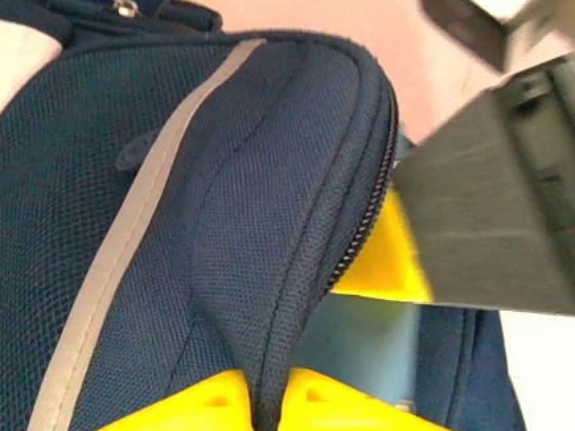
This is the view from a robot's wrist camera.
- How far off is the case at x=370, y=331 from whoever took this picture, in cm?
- 14.5 cm or so.
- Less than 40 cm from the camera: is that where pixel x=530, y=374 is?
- Yes
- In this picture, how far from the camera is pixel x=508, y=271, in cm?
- Approximately 12.9 cm.
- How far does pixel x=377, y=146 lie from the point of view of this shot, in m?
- Roughly 0.104 m from the viewpoint.
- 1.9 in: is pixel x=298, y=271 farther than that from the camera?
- Yes
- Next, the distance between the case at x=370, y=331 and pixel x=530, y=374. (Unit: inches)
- Somewhere around 9.2 in.
